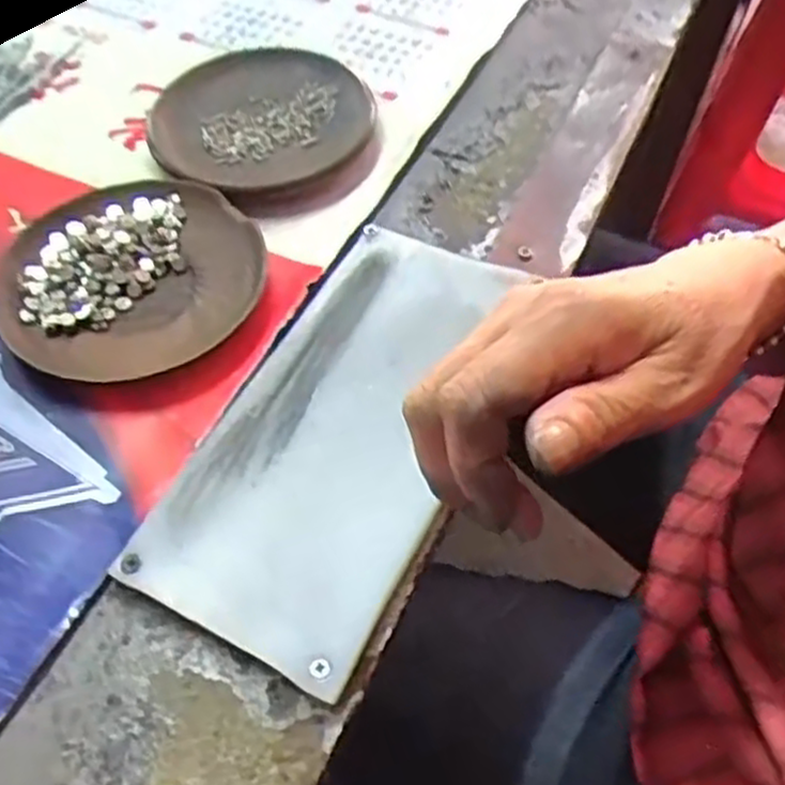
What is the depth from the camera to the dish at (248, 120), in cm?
42.7
